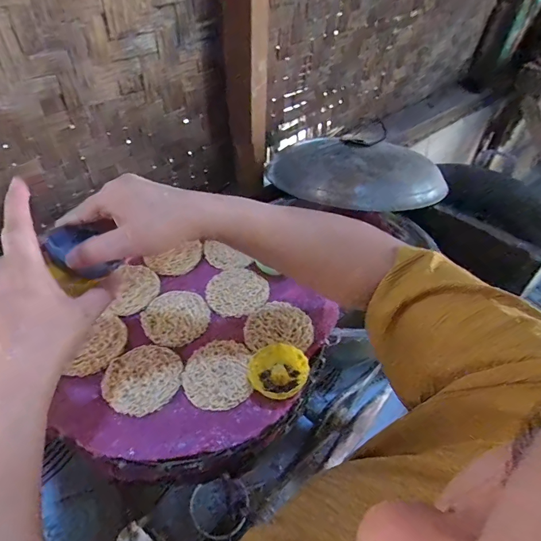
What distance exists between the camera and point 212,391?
1.278 feet

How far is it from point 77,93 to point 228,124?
315 mm

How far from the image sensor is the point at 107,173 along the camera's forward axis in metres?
0.76

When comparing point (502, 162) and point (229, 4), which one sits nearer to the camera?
point (229, 4)

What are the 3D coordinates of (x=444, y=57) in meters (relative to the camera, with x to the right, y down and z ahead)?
(0.689, -0.844, 1.490)

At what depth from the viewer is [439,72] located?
5.193 ft

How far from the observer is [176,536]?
0.55 m

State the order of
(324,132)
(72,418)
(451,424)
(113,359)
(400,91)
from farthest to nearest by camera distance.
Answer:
1. (400,91)
2. (324,132)
3. (113,359)
4. (72,418)
5. (451,424)

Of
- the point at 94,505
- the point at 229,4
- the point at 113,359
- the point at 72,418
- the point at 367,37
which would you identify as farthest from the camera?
the point at 367,37

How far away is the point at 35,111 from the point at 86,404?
1.608 ft

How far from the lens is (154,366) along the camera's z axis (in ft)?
1.35

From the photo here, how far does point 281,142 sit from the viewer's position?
3.603 ft

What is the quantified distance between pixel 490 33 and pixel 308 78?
0.94 metres

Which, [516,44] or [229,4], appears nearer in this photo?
[229,4]

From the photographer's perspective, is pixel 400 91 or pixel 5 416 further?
pixel 400 91

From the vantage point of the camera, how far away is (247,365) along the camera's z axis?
1.355 feet

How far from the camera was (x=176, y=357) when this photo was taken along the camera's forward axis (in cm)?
42.2

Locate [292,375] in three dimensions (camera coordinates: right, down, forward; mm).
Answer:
(24, 115, 411)

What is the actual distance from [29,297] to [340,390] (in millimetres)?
532

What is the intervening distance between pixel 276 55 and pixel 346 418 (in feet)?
2.69

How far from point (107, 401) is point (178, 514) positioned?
298 millimetres

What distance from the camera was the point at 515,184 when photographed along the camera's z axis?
124.3cm

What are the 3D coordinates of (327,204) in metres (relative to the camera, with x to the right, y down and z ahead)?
(0.124, -0.144, 0.816)
